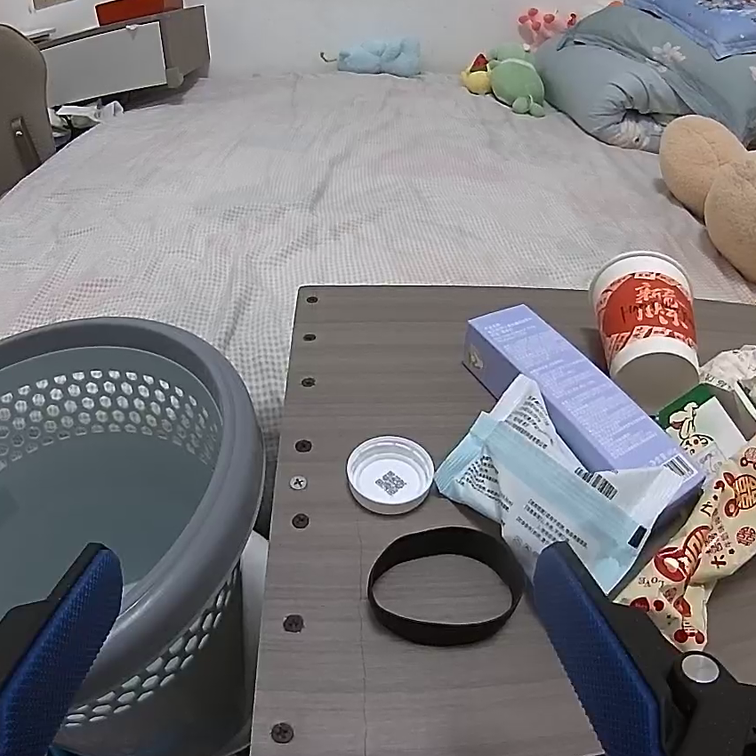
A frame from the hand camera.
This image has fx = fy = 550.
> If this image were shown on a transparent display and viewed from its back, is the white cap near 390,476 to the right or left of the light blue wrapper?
right
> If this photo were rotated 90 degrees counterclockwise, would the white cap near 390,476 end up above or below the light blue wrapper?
below
